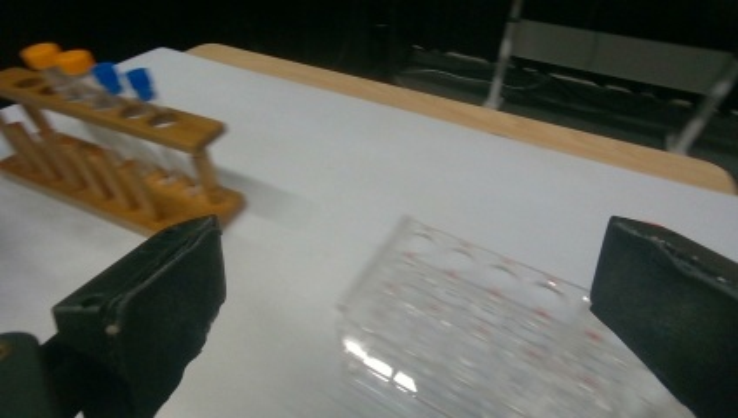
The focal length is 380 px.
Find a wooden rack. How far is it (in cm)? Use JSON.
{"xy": [145, 195], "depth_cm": 28.6}
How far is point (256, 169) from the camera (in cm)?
38.2
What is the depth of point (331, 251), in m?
0.305
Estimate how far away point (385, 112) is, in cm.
47.0
